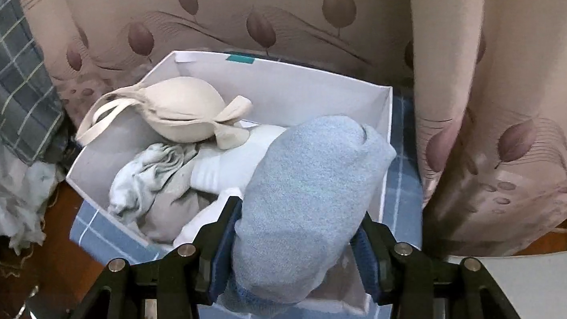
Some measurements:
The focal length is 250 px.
(1) How far from the camera would you say the light blue garment @ (x=311, y=189) is, in m? Round it.
Solution: 0.09 meters
(2) Give your best guess for how wide the light blue garment @ (x=311, y=189) is. (in m) Round it.
Solution: 0.05 meters
(3) Which is closest to the camera between the white box @ (x=287, y=95) and the beige bra @ (x=184, y=110)?
Solution: The beige bra
